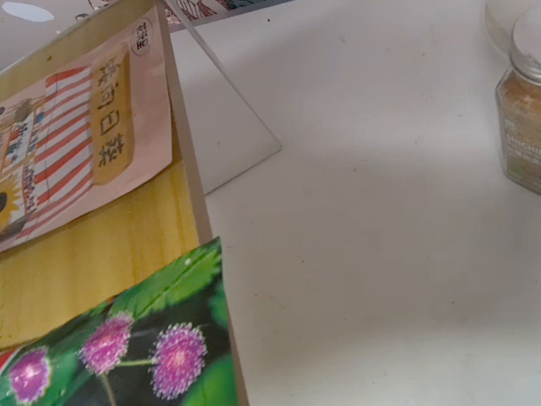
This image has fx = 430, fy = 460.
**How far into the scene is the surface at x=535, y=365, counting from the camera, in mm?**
223

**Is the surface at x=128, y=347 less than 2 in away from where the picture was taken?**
no

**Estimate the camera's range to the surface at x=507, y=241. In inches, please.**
10.1

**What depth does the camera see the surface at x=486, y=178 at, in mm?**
281

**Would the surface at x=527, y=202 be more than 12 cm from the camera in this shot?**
yes

